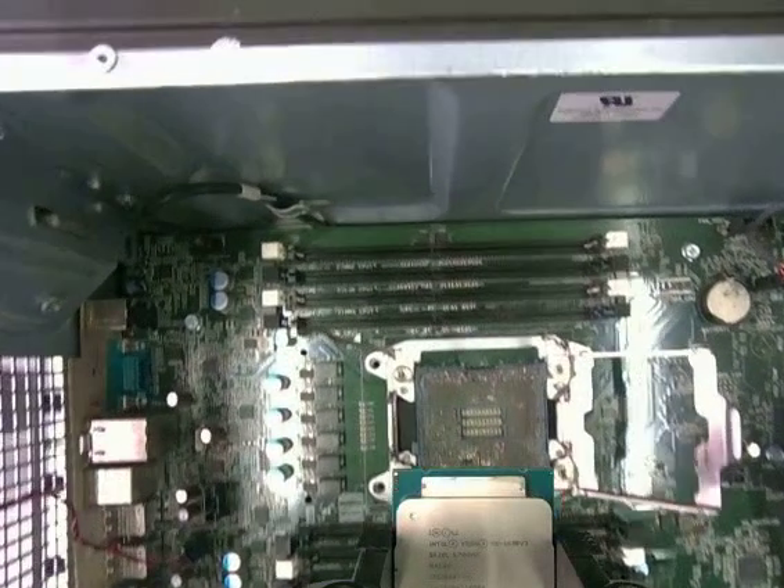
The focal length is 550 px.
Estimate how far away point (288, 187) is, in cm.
20.8
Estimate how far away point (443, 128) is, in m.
0.152
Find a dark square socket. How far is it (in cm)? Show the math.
Location: (482, 411)
Endpoints: (418, 417), (548, 413)
Apparent size = sqrt((548 - 418)^2 + (417 - 413)^2) = 130 px
Actual size ≈ 5.8 cm
Distance = focal length * actual size / apparent size = 550 * 5.8 / 130 = 24.5 cm
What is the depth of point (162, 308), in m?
0.249
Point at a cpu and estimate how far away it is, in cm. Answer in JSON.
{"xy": [475, 563], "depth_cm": 15.0}
